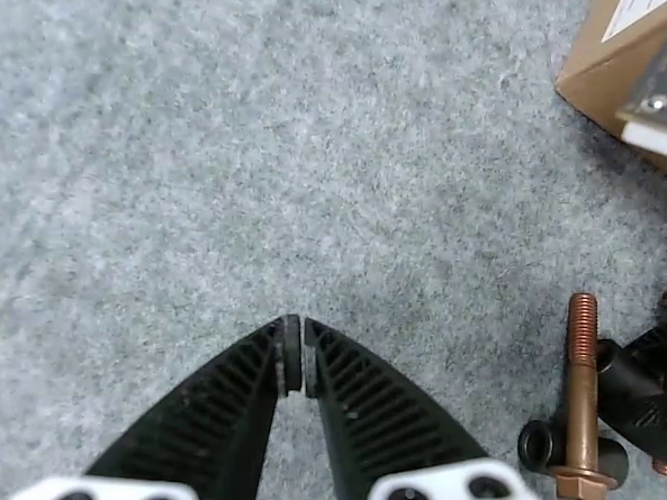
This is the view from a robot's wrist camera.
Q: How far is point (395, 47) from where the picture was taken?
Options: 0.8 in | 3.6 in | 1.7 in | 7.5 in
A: 7.5 in
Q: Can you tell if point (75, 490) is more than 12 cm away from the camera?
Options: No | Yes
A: No
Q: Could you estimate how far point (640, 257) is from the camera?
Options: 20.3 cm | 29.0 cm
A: 20.3 cm
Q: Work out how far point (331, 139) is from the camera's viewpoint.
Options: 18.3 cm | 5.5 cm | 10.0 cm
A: 18.3 cm
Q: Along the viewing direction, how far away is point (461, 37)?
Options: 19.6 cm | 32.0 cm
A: 19.6 cm
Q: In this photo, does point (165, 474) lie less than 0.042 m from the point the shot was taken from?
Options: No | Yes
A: No
